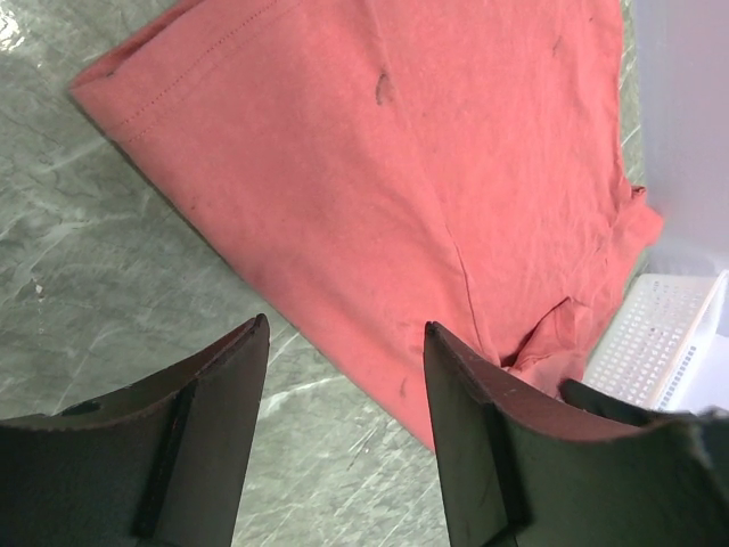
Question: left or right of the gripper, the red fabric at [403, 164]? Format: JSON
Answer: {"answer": "right"}

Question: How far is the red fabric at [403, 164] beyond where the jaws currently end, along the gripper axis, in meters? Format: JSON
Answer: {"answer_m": 0.138}

